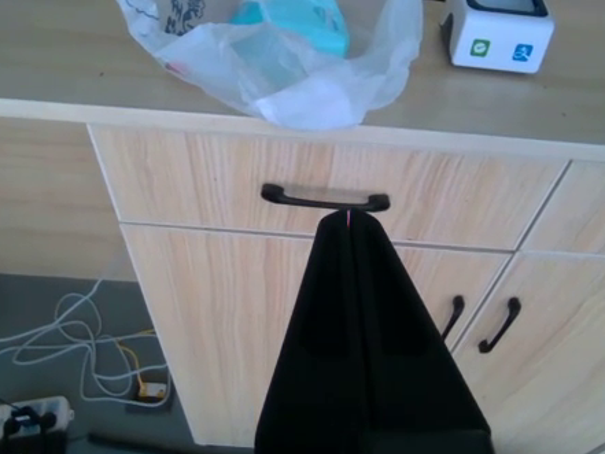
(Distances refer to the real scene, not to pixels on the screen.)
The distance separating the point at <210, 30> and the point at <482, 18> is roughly 0.272 meters.
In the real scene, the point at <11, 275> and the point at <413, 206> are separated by 1.398 meters, point to point.
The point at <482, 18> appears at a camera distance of 0.443 meters.
